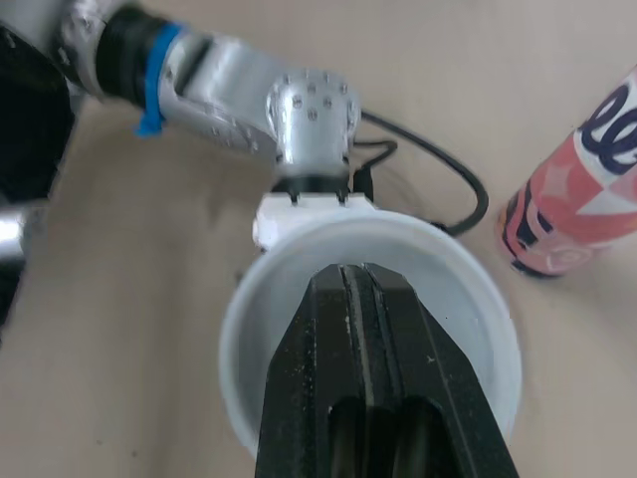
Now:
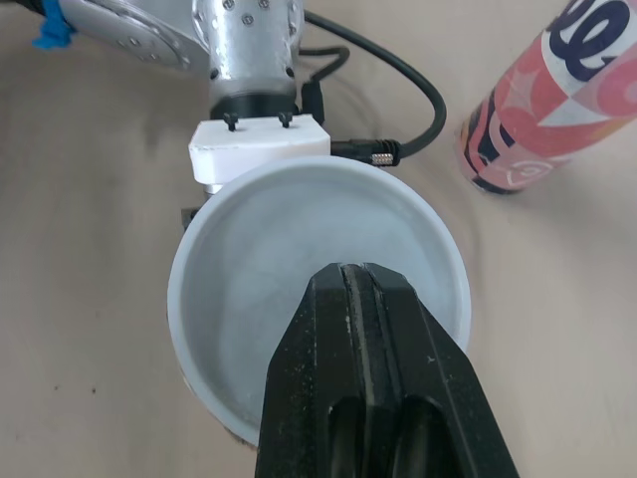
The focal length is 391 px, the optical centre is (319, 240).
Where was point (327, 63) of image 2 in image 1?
[377, 154]
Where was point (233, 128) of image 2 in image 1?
[295, 201]
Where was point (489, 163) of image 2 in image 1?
[527, 247]
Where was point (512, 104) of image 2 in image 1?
[548, 193]
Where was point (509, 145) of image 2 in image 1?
[547, 231]
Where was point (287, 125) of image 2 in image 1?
[342, 200]
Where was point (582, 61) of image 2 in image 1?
[615, 157]
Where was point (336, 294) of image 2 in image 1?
on the gripper
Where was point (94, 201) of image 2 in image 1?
[158, 264]
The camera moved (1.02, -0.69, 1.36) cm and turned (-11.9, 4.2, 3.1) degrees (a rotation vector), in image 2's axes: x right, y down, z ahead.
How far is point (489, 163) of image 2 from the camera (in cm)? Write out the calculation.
Same point in image 1: (527, 247)
Lens distortion: small
With the camera's turn undone = (527, 247) rotated by (11.9, -4.2, -3.1) degrees = (493, 156)
Parallax in y = 156 − 163 = -7 px, too small to triangulate
Depth by eye ≈ 24.9 cm
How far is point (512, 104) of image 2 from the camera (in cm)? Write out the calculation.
Same point in image 1: (548, 193)
Lens distortion: small
With the camera's turn undone = (548, 193) rotated by (11.9, -4.2, -3.1) degrees = (516, 99)
Parallax in y = 99 − 104 = -5 px, too small to triangulate
Depth by eye ≈ 21.2 cm
